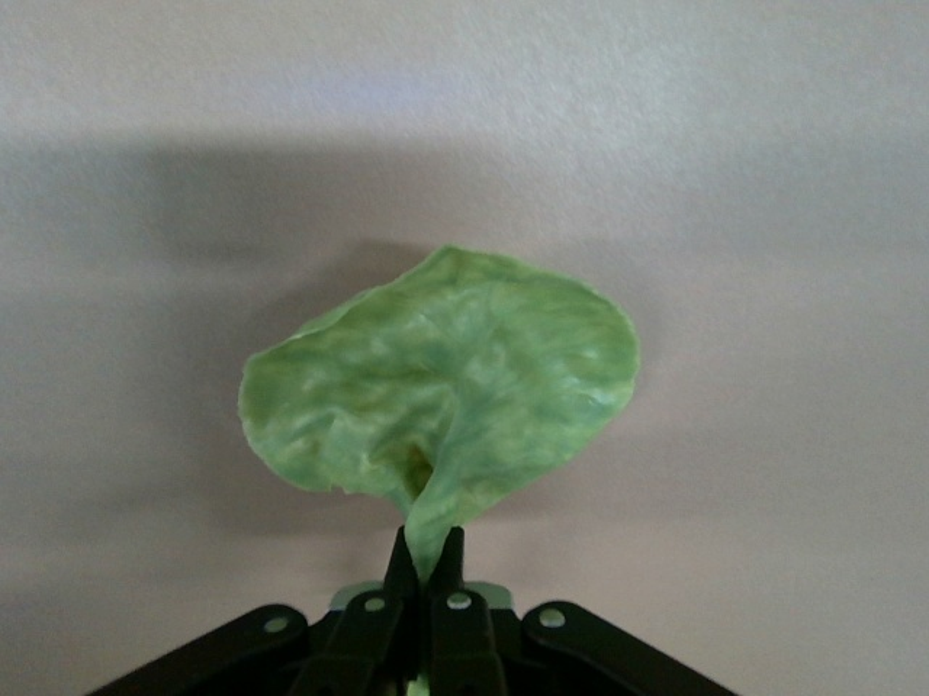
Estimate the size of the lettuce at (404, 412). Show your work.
Physical size ≈ 9.1 cm
Edge pixels: (313, 489), (567, 277)
Apparent size = √((567 - 313)² + (489 - 277)²) = 331 px
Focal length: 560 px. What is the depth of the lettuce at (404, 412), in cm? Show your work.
Distance from the camera = focal length · physical size / apparent size = 560 · 9.1 / 331 = 15.4 cm
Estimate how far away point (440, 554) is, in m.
0.14
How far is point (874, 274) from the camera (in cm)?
17.2
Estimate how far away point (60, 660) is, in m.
0.20
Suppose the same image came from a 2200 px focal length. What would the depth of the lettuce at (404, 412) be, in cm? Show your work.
Distance from the camera = focal length · physical size / apparent size = 2200 · 9.1 / 331 = 60.5 cm
